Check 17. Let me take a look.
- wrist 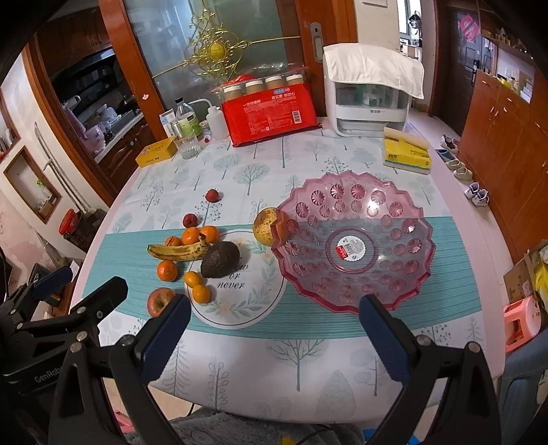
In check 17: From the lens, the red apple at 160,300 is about 313 mm away.
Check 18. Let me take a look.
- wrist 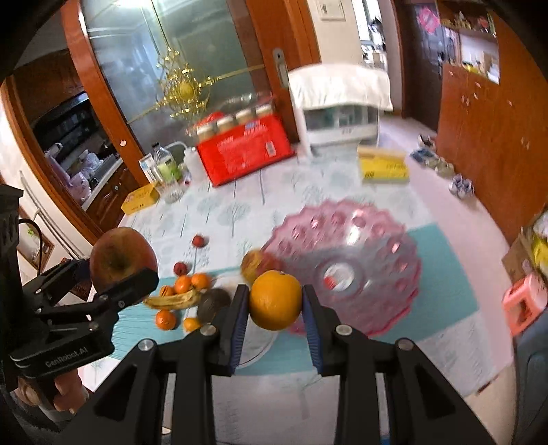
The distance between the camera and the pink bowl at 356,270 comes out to 370 mm.
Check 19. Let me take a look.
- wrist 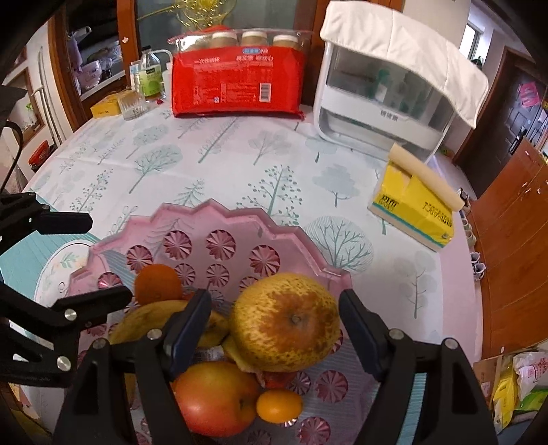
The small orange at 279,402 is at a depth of 117 mm.
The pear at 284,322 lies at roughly 106 mm from the camera.
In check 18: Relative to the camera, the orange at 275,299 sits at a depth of 100 mm.
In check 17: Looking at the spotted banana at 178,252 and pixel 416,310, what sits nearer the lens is pixel 416,310.
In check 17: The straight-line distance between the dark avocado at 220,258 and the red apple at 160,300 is 134 mm.
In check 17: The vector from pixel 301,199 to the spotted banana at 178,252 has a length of 263 mm.
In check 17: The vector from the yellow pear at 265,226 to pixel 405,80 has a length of 551 mm.
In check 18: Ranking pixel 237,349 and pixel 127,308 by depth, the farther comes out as pixel 127,308.
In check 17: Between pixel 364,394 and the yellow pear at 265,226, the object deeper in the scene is the yellow pear at 265,226.
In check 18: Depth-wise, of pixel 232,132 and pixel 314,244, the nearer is pixel 314,244.
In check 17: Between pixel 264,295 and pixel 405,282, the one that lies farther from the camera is pixel 264,295.
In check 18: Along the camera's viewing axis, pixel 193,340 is 65 mm out.
